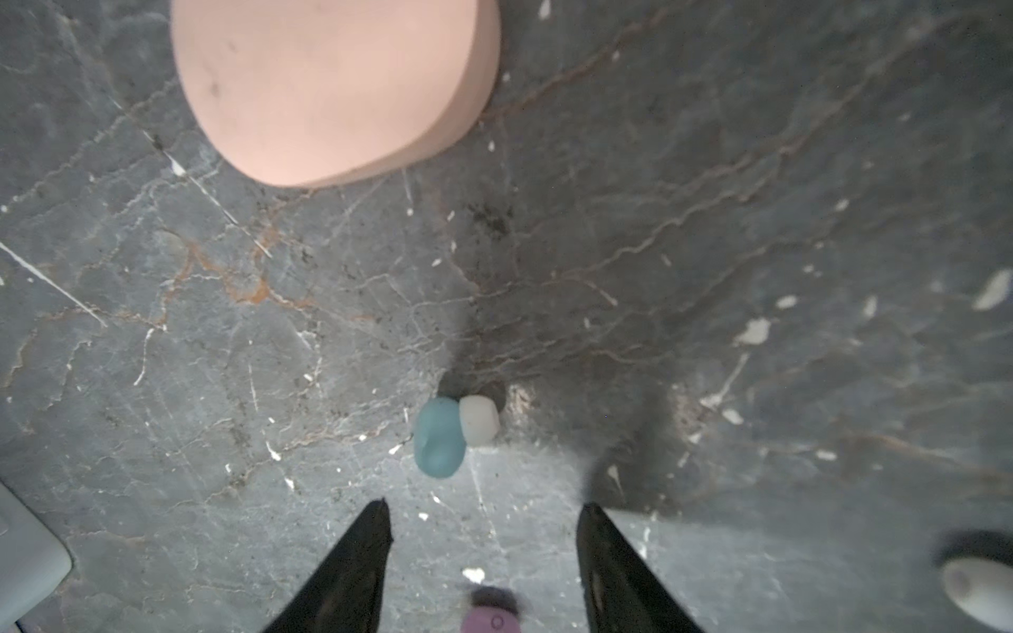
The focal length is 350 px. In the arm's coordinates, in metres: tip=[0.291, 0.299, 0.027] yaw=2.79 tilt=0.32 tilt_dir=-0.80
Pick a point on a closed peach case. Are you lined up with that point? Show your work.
Closed peach case: at (328, 88)
Going straight down, the gripper lands at: (495, 477)
Gap right in the picture ≈ -0.022 m
Gap up in the picture ≈ 0.093 m
Picture right, in the arm's axes = (cos(yaw), sin(yaw)) = (cos(2.79), sin(2.79)) = (-0.939, 0.344)
Picture up, in the arm's axes = (-sin(yaw), cos(yaw)) = (-0.344, -0.939)
Move = gap right × picture right + gap up × picture up = -0.022 × (-0.939, 0.344) + 0.093 × (-0.344, -0.939) = (-0.011, -0.095) m
Goal = tip + move = (0.291, 0.299) + (-0.011, -0.095) = (0.280, 0.204) m
Distance to move = √((-0.011)² + (-0.095)²) = 0.096 m
Lined up (within 0.02 m)? 0.096 ≥ 0.02, so no
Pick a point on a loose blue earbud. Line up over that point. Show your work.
Loose blue earbud: at (438, 438)
Going straight down, the gripper lands at: (495, 477)
Gap right in the picture ≈ -0.012 m
Gap up in the picture ≈ 0.020 m
Picture right, in the arm's axes = (cos(yaw), sin(yaw)) = (cos(2.79), sin(2.79)) = (-0.939, 0.344)
Picture up, in the arm's axes = (-sin(yaw), cos(yaw)) = (-0.344, -0.939)
Move = gap right × picture right + gap up × picture up = -0.012 × (-0.939, 0.344) + 0.020 × (-0.344, -0.939) = (0.004, -0.023) m
Goal = tip + move = (0.291, 0.299) + (0.004, -0.023) = (0.295, 0.276) m
Distance to move = √(0.004² + (-0.023)²) = 0.023 m
Lined up before moving (within 0.02 m)? 0.023 ≥ 0.02, so no
